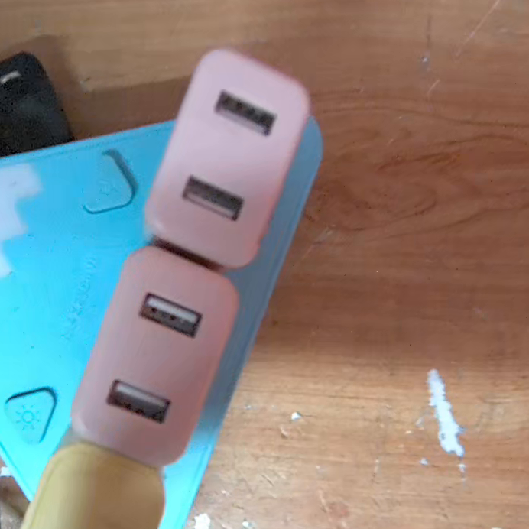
The pink USB plug @ (246,108) has a width of 1.0 inches.
The longest side of the pink USB plug @ (246,108) is approximately 1.6 inches.
From where the picture was taken, the yellow plug @ (93,516) is about 4.1 inches away.
